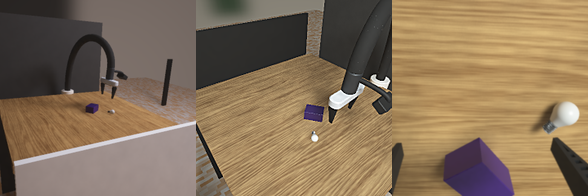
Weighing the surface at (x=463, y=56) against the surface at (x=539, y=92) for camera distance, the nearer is the surface at (x=463, y=56).
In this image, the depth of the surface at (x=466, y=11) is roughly 6.3 in.
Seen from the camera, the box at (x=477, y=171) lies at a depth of 8.3 in.
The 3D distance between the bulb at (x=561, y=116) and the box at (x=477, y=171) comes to 3.9 in.
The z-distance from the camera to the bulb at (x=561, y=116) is 8.0 in.
